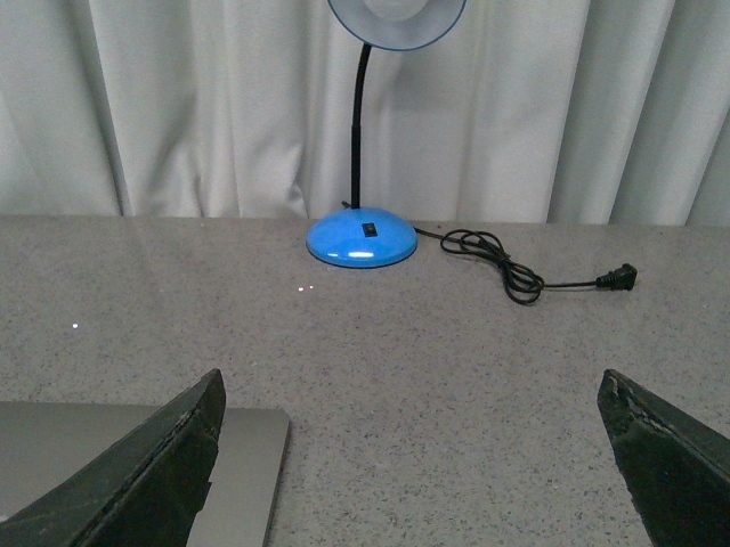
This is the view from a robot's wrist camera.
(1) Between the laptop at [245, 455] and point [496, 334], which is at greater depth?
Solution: point [496, 334]
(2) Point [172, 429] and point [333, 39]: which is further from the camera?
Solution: point [333, 39]
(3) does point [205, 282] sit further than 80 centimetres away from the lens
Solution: No
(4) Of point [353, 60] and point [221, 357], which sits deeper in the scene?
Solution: point [353, 60]
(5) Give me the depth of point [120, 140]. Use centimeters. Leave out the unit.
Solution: 60.4
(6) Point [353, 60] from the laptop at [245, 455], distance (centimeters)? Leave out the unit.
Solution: 46.3
